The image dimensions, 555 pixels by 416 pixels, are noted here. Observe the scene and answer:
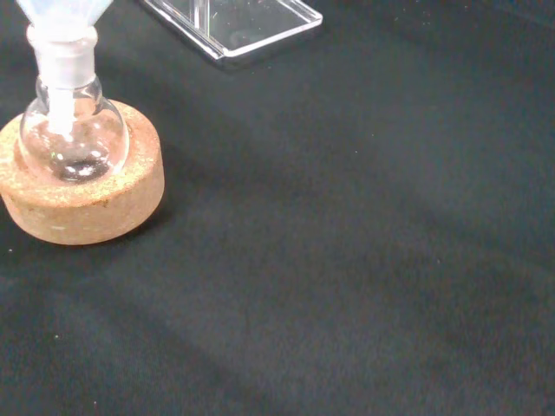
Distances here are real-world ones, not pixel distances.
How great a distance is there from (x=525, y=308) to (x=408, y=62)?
20.5 cm

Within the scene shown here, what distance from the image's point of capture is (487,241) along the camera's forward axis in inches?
11.17

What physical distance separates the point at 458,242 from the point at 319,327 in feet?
0.309

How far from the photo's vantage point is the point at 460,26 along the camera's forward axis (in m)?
0.431

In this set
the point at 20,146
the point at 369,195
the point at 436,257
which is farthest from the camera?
the point at 369,195

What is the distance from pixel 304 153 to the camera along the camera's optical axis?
31.3 centimetres

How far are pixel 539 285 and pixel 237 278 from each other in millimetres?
152

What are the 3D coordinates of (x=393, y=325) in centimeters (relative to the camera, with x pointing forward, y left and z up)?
(24.4, -5.2, -5.4)

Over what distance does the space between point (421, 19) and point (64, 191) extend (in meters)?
0.321

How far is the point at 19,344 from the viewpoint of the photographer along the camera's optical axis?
0.219m

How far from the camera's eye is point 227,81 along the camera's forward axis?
352 millimetres

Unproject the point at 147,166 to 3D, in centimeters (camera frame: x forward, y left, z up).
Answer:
(25.4, 6.3, 2.0)

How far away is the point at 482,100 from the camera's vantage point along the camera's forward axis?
14.44 inches

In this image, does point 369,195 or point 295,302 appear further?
point 369,195

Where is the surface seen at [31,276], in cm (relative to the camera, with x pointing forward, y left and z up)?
(24.1, 11.2, -3.0)

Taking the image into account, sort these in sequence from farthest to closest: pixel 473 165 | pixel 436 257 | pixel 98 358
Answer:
pixel 473 165
pixel 436 257
pixel 98 358

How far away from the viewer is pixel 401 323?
0.803 feet

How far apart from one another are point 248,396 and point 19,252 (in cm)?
12.6

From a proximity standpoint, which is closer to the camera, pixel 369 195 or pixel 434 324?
pixel 434 324

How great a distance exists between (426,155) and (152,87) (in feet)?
0.580

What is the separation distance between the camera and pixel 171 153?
0.989 feet

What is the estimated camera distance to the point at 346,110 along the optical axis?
13.57 inches

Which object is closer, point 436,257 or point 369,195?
point 436,257
